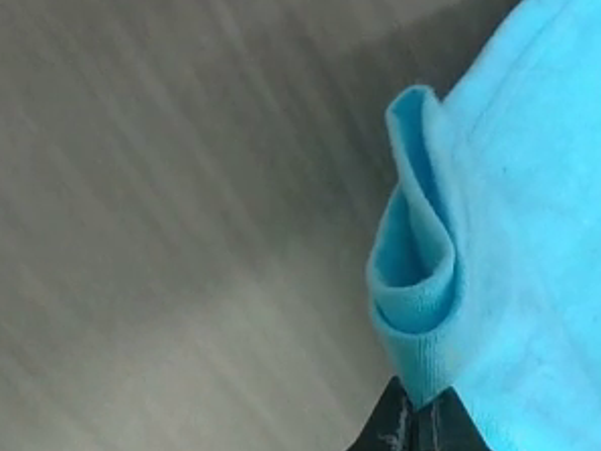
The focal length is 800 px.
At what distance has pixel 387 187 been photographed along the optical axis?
10.13 inches

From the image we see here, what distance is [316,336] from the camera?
26.0cm

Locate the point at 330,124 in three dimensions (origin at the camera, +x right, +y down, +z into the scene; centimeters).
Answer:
(1.0, -3.1, 24.8)

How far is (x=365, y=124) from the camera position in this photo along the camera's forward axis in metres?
0.25

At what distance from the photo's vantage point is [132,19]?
228 mm

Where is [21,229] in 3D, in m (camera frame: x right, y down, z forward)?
(-0.074, 0.002, 0.230)

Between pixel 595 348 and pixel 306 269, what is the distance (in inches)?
4.61

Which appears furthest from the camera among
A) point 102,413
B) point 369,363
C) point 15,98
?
point 369,363

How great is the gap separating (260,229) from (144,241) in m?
0.03

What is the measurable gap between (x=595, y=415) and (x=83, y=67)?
0.700 ft

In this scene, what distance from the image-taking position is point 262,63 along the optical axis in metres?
0.24

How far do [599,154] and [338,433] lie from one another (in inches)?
5.27

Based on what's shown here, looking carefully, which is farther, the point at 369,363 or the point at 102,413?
the point at 369,363

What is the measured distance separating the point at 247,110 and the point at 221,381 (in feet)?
0.28

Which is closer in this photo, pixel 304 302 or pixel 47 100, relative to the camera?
pixel 47 100

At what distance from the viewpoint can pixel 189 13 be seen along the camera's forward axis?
231mm

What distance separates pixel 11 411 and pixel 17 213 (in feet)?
0.19

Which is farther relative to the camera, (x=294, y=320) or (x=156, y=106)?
(x=294, y=320)

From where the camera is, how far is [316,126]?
0.25m

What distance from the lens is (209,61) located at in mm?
235

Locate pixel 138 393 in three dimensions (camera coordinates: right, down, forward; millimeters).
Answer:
(-48, 51, 247)

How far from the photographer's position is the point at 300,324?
258 millimetres

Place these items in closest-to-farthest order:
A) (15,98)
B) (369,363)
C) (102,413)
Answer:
(15,98) < (102,413) < (369,363)
